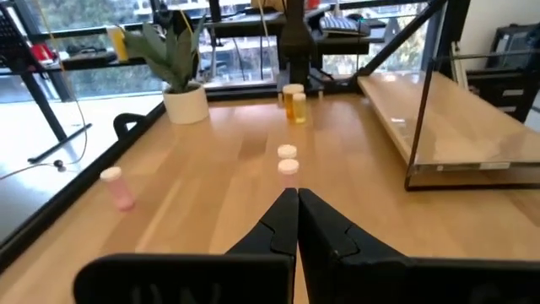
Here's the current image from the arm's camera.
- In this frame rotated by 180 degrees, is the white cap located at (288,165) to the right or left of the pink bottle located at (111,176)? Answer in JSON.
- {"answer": "left"}
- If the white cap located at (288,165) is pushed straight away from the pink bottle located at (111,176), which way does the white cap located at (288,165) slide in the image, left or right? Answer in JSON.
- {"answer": "right"}
